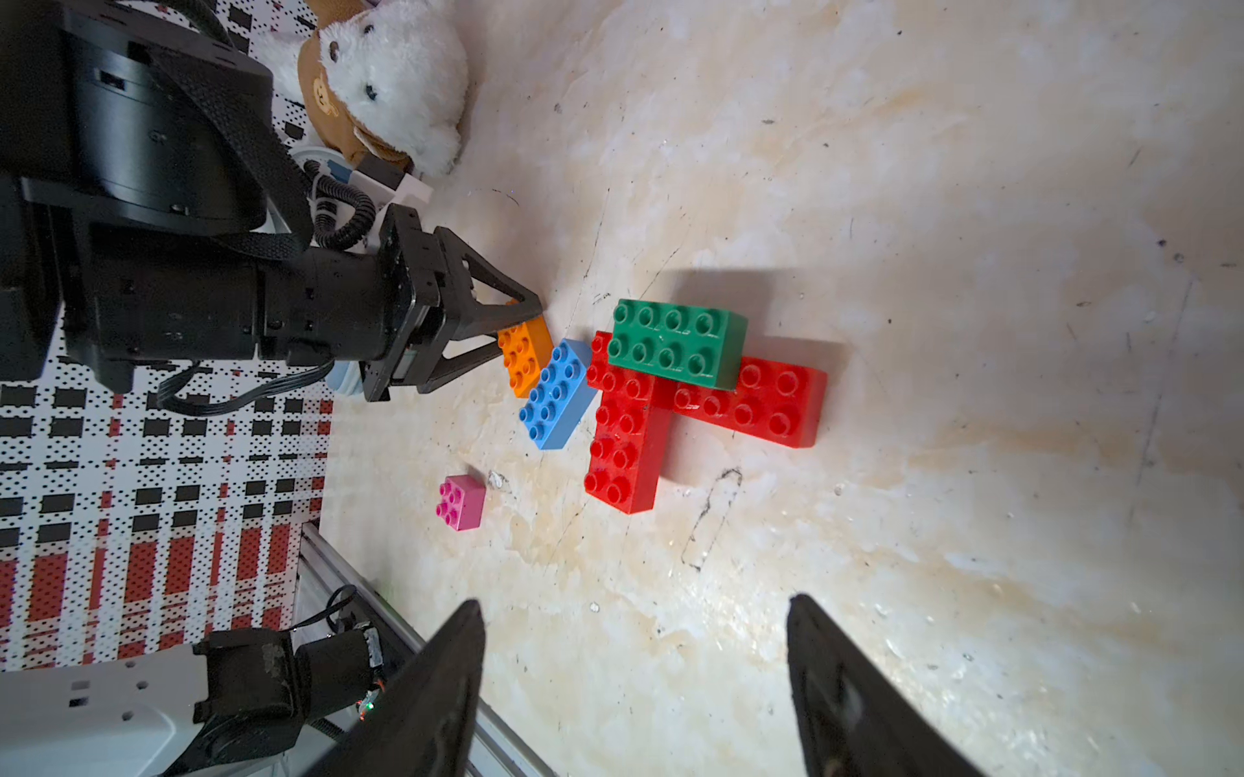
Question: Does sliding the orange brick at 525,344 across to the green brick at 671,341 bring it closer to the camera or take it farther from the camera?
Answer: closer

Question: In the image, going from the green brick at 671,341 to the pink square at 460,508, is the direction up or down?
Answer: down

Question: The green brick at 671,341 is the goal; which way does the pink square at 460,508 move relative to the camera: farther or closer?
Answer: closer

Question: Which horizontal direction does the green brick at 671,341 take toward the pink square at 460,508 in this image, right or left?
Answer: left

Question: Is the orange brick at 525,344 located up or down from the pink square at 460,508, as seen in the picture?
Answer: up

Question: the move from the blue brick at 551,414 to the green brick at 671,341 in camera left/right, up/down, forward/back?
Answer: 0.068 metres right / 0.036 metres up / 0.075 metres back

